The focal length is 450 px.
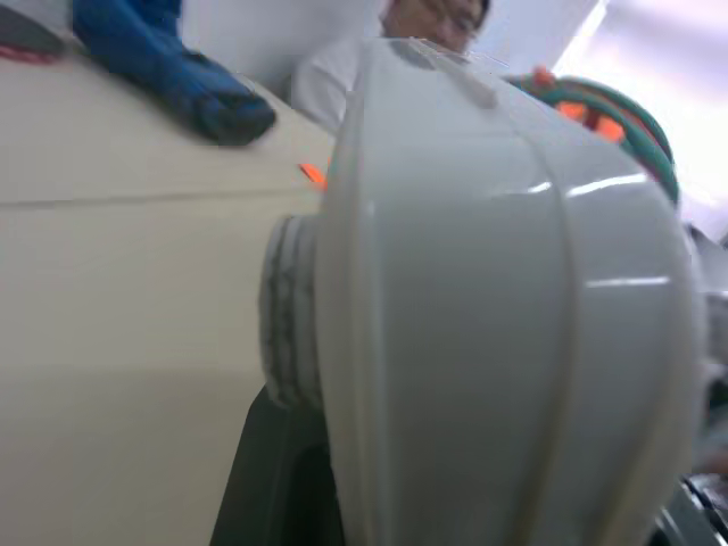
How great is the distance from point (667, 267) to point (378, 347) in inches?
1.38

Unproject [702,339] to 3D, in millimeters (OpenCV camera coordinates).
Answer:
(38, 7, 50)

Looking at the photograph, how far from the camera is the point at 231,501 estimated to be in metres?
0.059

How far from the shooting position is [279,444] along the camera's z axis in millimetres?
62

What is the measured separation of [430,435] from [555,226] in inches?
1.10

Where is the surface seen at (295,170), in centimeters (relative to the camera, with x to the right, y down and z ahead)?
(-7.8, -11.9, 51.1)

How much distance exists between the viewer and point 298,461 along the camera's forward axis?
0.061 meters

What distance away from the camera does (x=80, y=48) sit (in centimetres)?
50.3

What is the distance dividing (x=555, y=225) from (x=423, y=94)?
3.6 centimetres

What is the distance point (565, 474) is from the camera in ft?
0.168

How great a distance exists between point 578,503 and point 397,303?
33 mm

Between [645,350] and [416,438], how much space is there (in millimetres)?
28

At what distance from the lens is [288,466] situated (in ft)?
0.198

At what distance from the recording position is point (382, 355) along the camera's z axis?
49 mm

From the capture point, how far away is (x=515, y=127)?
0.214 ft

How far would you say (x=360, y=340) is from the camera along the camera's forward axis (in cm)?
5.0

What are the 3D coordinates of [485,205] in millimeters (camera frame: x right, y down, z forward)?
(14, -8, 53)
